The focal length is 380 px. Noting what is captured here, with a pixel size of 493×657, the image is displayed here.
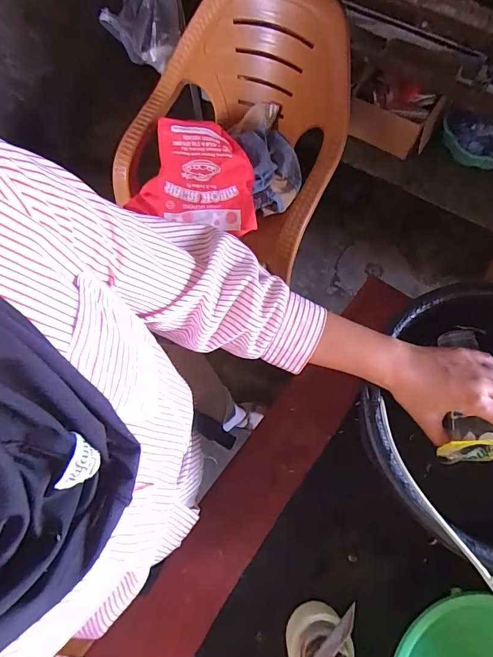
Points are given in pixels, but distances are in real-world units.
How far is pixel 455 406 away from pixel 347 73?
98.0 cm

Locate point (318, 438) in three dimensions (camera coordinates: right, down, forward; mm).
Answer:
(107, 159, 564)

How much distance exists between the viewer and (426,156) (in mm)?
1178

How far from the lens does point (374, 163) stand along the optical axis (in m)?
1.231

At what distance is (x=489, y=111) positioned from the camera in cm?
106.4

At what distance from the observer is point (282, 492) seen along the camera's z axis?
0.547 m

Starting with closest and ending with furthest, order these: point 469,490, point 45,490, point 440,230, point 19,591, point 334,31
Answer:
point 19,591 < point 45,490 < point 469,490 < point 334,31 < point 440,230

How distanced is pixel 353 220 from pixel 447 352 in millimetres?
1098

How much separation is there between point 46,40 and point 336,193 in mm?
1071

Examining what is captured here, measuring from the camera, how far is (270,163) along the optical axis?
3.623 feet

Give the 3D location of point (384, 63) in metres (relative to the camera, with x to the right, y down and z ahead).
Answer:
(0.406, -0.777, 1.032)

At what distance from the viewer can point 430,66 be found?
1003mm

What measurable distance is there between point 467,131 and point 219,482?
123.8cm

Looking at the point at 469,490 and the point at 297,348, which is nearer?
the point at 297,348

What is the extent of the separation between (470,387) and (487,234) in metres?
1.117

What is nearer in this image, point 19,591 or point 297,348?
point 19,591

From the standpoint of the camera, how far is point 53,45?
3.987 ft

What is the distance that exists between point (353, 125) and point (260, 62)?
1.144ft

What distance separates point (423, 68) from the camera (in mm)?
1012

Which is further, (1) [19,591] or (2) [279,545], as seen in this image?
(2) [279,545]

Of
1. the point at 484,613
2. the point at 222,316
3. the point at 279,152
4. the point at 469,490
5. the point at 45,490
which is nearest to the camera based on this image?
the point at 45,490

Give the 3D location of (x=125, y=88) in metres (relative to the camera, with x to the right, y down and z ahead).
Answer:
(-0.424, -0.851, 1.314)

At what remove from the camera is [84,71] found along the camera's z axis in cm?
127.9
